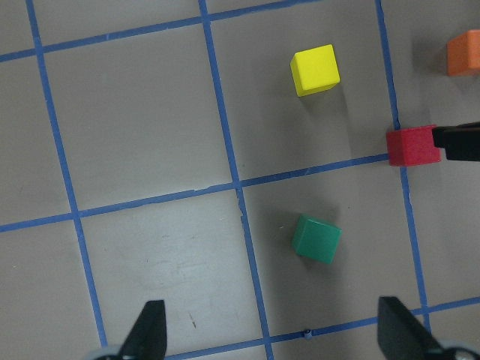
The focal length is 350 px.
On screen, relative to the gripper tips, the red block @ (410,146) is higher.
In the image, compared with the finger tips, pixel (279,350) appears lower.
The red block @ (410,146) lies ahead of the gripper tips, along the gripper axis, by 30 centimeters.
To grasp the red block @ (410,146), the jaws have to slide right.
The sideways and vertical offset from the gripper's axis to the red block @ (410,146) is 21 centimeters right and 7 centimeters up.
